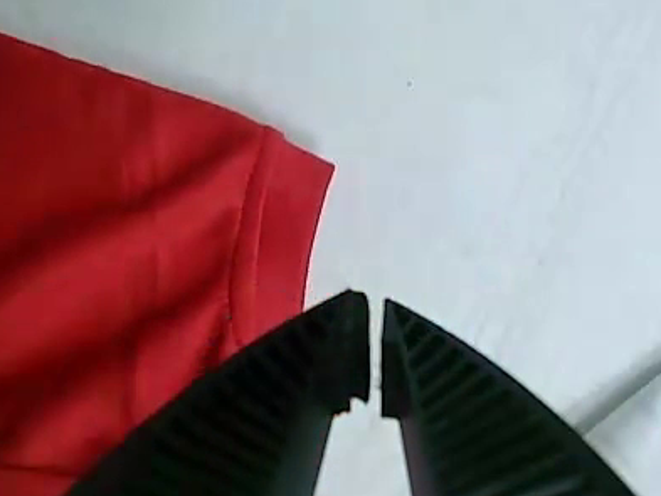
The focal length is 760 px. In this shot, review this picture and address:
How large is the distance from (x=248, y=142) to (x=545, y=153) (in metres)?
0.106

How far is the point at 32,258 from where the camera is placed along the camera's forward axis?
9.43 inches

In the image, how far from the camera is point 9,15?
0.242 metres

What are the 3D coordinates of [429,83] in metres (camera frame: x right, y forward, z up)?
(0.034, 0.260, 0.057)

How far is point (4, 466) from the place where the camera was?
0.800ft

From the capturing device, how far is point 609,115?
0.269 meters

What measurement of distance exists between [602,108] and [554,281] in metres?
0.067

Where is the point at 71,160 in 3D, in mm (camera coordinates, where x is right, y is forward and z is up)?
(-79, 242, 27)

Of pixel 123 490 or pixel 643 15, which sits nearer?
pixel 123 490

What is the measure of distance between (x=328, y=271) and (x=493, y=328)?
6.3cm

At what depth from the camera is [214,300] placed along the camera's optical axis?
0.809ft

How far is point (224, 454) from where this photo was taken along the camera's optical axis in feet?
0.320

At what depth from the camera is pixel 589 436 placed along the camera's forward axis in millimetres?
267

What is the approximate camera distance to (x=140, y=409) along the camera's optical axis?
9.70 inches

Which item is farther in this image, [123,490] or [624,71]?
[624,71]

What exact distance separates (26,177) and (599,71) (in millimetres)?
197

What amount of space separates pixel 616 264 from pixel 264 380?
0.642 ft

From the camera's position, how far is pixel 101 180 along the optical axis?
243 millimetres

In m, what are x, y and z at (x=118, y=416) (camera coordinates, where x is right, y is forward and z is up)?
(-0.065, 0.247, -0.052)

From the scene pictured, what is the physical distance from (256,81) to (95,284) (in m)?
0.082
